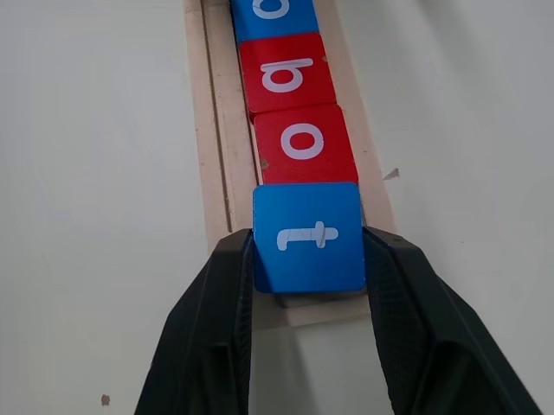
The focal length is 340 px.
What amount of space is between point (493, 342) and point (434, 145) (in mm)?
85

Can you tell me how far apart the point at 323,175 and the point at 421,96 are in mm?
57

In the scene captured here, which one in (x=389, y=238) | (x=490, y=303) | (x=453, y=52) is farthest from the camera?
(x=453, y=52)

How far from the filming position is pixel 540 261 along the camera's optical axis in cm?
11.5

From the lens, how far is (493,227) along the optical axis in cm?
11.8

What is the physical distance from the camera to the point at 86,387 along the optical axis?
104mm

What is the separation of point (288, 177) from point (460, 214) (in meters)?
0.063

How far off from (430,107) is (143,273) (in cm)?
12.2

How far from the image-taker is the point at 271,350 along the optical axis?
0.345ft

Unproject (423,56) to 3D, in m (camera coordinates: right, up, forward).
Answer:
(0.061, 0.061, 0.137)

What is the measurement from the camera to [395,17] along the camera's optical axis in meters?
0.142

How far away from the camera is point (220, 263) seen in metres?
0.077

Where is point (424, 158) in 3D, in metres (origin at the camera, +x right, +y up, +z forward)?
(0.056, 0.018, 0.125)

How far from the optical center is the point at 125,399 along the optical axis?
103 millimetres

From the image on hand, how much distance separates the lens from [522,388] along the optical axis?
5.3 centimetres

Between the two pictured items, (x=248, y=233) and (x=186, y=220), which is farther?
(x=186, y=220)

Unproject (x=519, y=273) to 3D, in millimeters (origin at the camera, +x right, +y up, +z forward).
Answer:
(83, -22, 114)

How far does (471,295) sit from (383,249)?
53 mm

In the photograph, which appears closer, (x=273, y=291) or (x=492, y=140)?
(x=273, y=291)

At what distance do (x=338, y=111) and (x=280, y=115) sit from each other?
20 mm

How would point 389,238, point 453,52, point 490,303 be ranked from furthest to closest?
point 453,52, point 490,303, point 389,238

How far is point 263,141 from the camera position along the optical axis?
11.5 cm
